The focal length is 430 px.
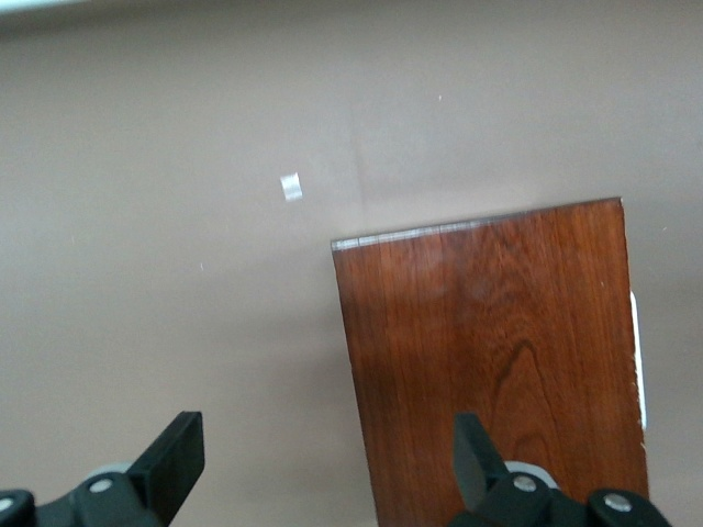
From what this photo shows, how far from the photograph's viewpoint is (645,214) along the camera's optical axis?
570 millimetres

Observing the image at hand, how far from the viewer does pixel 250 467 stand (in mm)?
620

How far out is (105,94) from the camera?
57.0 cm

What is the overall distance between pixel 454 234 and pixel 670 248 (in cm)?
39.8

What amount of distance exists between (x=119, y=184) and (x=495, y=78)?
529 mm

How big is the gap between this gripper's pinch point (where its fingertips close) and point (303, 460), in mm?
507

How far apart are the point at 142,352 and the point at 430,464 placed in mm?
435

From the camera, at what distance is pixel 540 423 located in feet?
1.277

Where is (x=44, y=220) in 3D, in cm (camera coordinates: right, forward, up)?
(-43.4, 59.0, 6.7)

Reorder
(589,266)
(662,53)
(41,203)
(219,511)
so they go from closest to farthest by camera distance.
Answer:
(589,266) < (662,53) < (41,203) < (219,511)

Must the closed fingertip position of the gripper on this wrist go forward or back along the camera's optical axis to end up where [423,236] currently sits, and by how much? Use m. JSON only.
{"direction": "forward", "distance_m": 0.209}

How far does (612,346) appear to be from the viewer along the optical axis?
1.248 feet

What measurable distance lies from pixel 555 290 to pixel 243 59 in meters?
0.478

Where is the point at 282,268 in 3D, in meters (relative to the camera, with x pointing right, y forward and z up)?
(-0.100, 0.590, 0.000)

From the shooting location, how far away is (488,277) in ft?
1.233

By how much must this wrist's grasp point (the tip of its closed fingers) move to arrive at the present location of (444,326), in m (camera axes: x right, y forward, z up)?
(0.090, 0.217, 0.010)

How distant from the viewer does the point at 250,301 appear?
0.596 m

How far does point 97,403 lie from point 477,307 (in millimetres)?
564

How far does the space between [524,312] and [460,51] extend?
14.55 inches

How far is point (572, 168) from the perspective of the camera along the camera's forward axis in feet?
1.860

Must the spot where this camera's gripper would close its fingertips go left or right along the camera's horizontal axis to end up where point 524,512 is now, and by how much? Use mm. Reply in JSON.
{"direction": "right", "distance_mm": 49}

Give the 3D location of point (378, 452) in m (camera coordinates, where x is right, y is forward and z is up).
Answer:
(0.022, 0.396, -0.172)

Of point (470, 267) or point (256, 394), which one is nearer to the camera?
point (470, 267)

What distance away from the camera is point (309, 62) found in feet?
1.837

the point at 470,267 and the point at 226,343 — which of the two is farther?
the point at 226,343

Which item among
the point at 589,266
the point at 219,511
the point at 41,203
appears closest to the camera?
the point at 589,266

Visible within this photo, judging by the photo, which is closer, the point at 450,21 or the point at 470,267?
the point at 470,267
